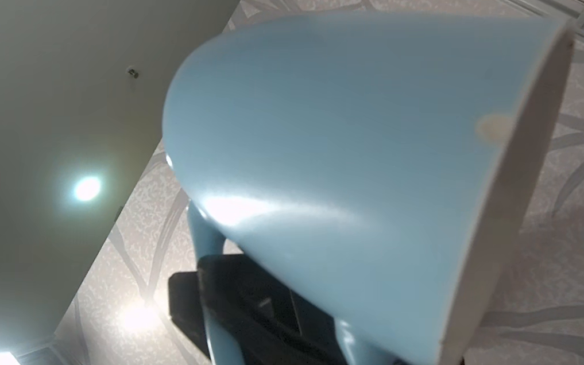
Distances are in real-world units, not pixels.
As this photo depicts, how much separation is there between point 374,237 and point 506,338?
0.650m

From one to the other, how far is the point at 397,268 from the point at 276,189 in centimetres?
3.3

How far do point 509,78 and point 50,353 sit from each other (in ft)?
3.343

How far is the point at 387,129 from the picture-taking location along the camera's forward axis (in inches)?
3.18

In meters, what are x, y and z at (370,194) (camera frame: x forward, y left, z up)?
(0.080, -0.016, -0.003)

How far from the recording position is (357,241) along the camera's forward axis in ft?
0.270

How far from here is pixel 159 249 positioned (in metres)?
0.794

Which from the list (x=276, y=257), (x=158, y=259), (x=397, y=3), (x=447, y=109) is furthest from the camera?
(x=158, y=259)

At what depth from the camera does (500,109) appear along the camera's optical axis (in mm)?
70

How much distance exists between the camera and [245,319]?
0.369ft

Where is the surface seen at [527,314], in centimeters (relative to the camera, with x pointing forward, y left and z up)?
(59.3, -36.8, -19.5)

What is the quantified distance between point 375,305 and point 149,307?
80.4cm

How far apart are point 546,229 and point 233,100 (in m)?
0.647

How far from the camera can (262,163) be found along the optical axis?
9.6cm

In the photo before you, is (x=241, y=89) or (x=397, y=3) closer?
(x=241, y=89)

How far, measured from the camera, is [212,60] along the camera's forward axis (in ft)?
0.375

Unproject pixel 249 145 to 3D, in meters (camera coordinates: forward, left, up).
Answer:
(0.099, 0.011, 0.008)

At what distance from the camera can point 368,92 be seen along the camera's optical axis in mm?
86

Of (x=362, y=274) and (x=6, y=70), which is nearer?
(x=362, y=274)

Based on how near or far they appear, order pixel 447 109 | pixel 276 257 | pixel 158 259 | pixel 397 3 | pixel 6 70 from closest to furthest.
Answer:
pixel 447 109
pixel 276 257
pixel 397 3
pixel 158 259
pixel 6 70

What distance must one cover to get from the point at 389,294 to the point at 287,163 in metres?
0.036

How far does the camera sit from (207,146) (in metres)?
0.108

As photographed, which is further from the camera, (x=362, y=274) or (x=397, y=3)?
(x=397, y=3)
